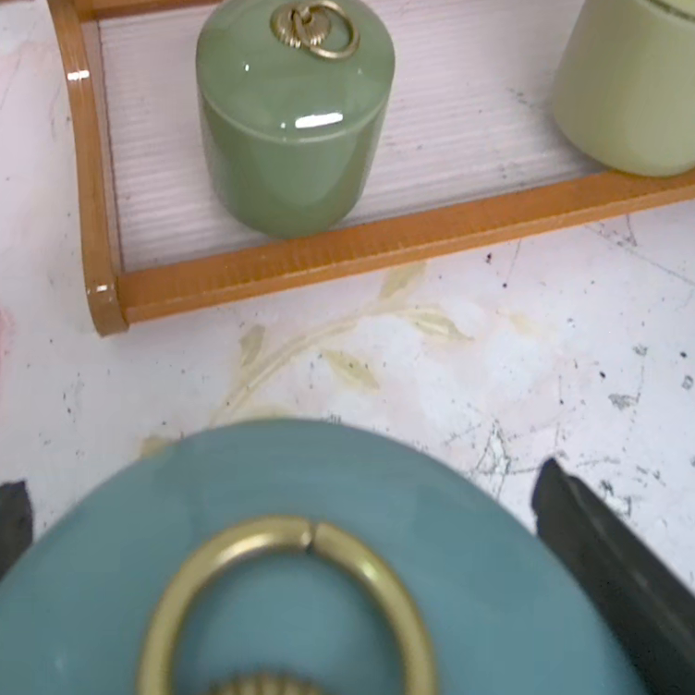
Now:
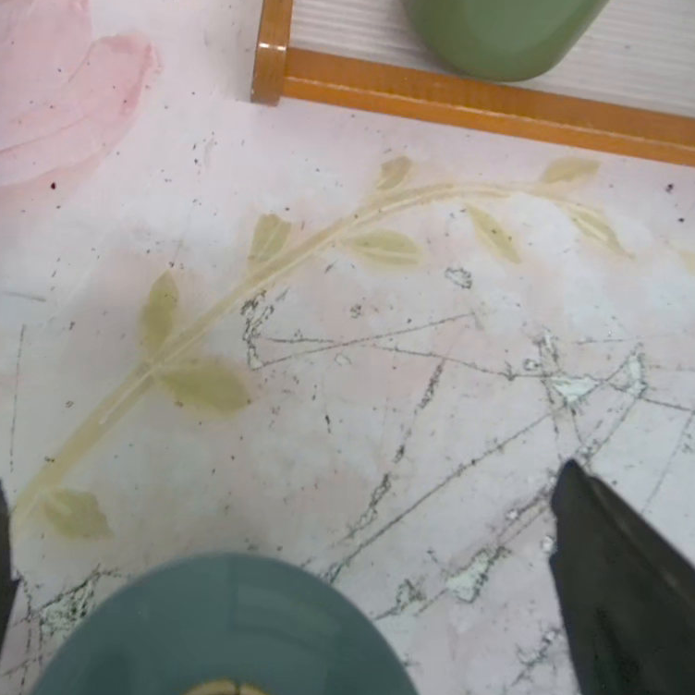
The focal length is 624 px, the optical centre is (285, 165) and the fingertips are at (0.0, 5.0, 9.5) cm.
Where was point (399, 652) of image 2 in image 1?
out of view
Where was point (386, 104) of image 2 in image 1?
[223, 296]
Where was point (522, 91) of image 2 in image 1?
[338, 232]
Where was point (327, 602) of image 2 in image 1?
out of view
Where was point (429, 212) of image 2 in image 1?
[290, 370]
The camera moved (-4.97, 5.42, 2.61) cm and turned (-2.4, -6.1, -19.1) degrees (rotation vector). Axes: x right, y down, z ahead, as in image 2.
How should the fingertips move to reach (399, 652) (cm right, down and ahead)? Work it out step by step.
In image 1: out of view, so can't triangulate
Depth ≈ 17.3 cm
Right of the camera ≈ 3.2 cm
Down from the camera ≈ 12.7 cm
From the fingertips = (right, down, depth) − fingertips = (3.2, 12.7, 17.3) − (0.0, 5.0, 9.5) = (3.2, 7.7, 7.8) cm
Between the fingers? no
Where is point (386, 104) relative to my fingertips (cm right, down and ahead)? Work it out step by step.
In image 1: (223, 296)
Lens distortion: small, but non-square pixels can throw off triangulation
Depth ≈ 23.3 cm
Right of the camera ≈ 3.8 cm
Down from the camera ≈ -2.1 cm
From the fingertips = (right, down, depth) − fingertips = (3.8, -2.1, 23.3) − (0.0, 5.0, 9.5) = (3.8, -7.1, 13.8) cm
Between the fingers? no
